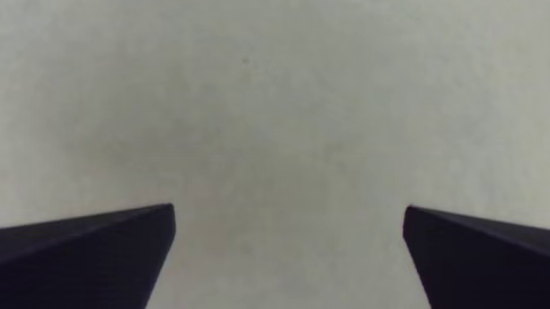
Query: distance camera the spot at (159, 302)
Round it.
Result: Looks like 6 inches.
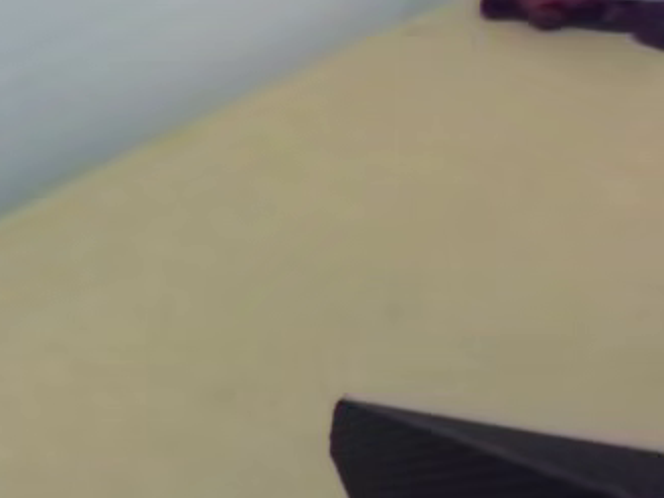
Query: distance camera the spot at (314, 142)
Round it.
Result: Looks like 21 inches.
